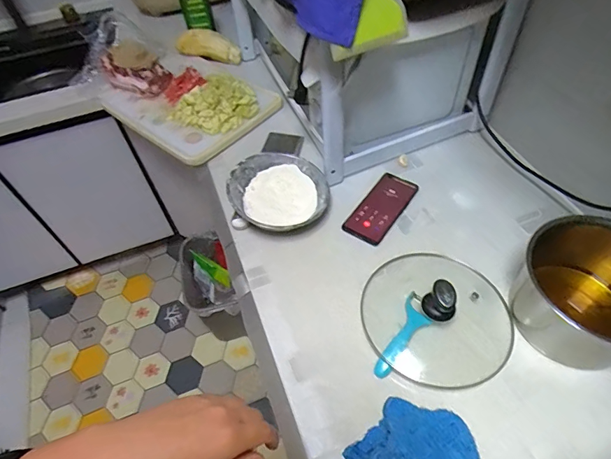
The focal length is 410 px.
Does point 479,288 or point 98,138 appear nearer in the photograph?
point 479,288

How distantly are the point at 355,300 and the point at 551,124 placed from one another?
546 mm

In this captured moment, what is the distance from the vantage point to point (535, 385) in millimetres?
571

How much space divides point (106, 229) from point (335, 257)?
1.084m

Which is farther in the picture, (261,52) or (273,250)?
(261,52)

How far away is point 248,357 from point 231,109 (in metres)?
0.840

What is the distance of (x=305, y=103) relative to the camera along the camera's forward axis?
31.55 inches

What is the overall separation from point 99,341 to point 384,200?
118.6 cm

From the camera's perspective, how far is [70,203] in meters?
1.342

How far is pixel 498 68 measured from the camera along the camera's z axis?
31.01 inches

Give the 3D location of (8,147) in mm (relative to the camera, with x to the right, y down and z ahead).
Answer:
(-758, -210, 1056)

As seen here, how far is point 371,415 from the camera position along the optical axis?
56.0 centimetres

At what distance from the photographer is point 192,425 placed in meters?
0.329

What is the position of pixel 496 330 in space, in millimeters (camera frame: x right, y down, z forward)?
(284, 150, 614)

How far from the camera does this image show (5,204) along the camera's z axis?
1219 millimetres

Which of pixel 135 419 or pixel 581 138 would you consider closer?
pixel 135 419

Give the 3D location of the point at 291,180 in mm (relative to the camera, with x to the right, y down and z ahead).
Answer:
(-28, -96, 802)

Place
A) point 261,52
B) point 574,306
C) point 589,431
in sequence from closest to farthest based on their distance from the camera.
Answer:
point 589,431 → point 574,306 → point 261,52

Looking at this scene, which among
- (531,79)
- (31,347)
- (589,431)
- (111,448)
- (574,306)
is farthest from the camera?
(31,347)

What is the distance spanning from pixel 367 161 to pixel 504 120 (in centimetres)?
29.8

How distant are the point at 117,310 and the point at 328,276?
109.2 centimetres

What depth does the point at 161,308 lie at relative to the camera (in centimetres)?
149.5

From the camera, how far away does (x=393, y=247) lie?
0.726 m
